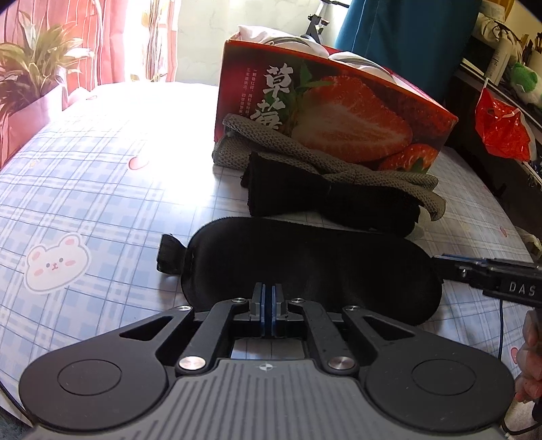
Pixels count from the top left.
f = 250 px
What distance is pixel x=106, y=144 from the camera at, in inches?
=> 10.2 in
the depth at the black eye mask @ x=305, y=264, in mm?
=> 179 mm
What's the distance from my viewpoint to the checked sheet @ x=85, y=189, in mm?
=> 207 mm
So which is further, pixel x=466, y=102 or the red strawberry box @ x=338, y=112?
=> Pixel x=466, y=102
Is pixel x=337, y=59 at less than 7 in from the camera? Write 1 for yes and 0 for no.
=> 0
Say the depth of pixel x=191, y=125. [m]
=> 0.320 m
